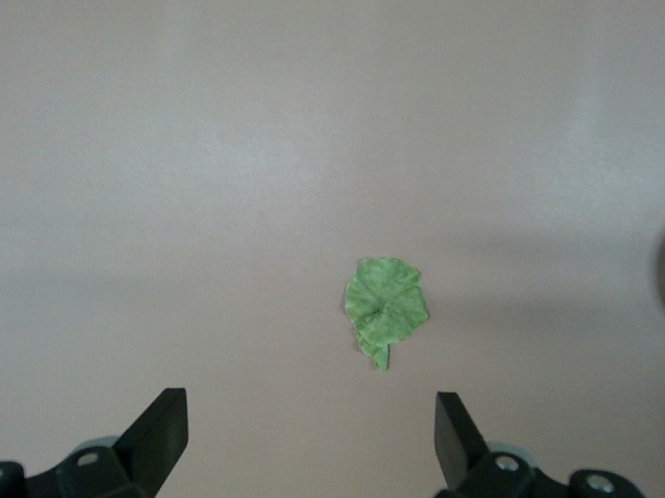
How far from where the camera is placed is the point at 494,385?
21.66 inches

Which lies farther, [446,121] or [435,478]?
[435,478]

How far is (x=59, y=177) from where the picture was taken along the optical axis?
0.582 meters

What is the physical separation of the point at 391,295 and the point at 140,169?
37.4 cm

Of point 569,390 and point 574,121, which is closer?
point 574,121

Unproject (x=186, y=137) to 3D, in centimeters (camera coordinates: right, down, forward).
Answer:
(-19.1, -14.6, 55.7)

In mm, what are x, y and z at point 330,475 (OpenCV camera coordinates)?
(-3, 321, 590)

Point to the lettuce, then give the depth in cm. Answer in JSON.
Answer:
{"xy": [386, 308], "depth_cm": 54.8}

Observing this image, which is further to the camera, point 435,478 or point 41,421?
point 41,421

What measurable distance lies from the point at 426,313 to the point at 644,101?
1.194ft

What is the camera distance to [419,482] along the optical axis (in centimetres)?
57.6

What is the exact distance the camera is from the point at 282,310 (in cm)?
57.0

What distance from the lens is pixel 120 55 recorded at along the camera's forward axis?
1.819 feet

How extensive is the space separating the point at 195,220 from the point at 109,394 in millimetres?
291

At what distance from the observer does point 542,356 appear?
539 mm

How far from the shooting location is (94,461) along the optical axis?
106 mm

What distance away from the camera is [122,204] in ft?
1.892

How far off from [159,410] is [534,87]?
537 mm
